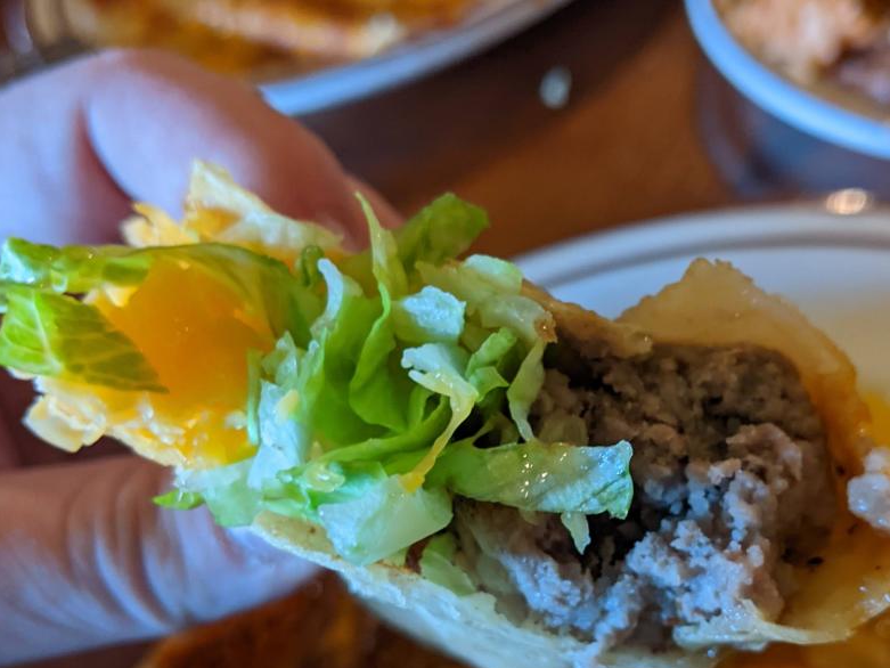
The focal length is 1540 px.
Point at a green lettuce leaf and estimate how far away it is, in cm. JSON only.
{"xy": [66, 343], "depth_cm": 15.5}
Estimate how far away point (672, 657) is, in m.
0.173
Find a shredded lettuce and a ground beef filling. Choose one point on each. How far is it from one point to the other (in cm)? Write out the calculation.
Shredded lettuce: pixel (541, 477), depth: about 15.7 cm
Ground beef filling: pixel (685, 494), depth: about 16.8 cm
Offset across the image: about 1.6 cm
Depth offset = 16.8 - 15.7 = 1.1 cm
Straight-line distance = sqrt(offset across the image^2 + depth offset^2) = sqrt(1.6^2 + 1.1^2) = 1.9 cm
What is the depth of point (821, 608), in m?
0.167
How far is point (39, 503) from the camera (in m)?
0.189
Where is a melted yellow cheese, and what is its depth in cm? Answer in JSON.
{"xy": [181, 364], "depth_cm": 16.3}
